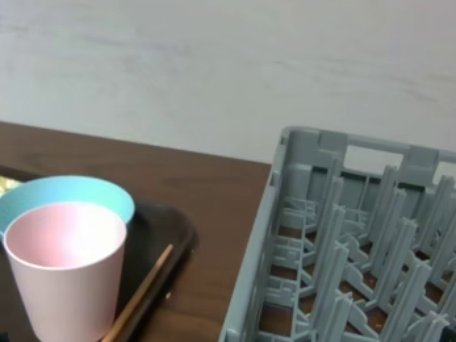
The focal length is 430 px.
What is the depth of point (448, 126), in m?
0.554
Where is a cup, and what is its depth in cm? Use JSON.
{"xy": [66, 237], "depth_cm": 30.4}
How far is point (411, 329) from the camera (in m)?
0.309
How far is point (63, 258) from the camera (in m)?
0.307
